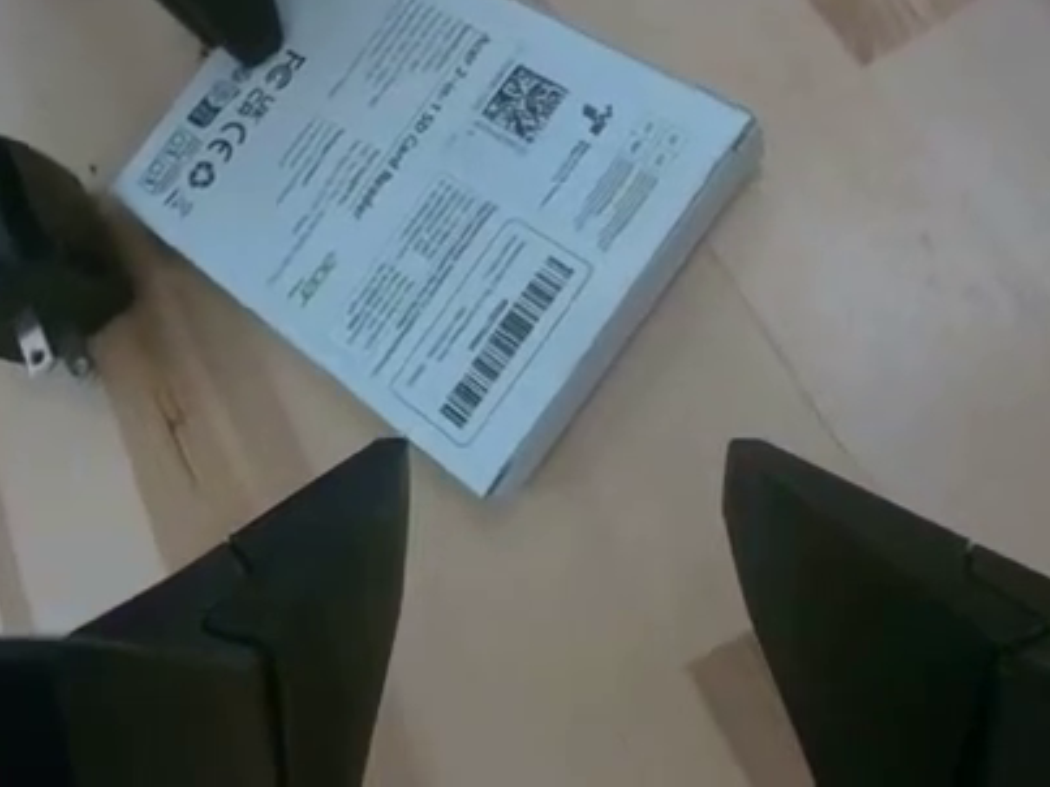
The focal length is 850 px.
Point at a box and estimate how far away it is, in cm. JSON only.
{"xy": [444, 186], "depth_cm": 16.9}
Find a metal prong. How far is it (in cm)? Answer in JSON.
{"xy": [37, 355], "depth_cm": 18.5}
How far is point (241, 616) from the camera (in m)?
0.06
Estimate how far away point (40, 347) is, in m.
0.18
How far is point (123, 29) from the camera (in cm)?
22.5
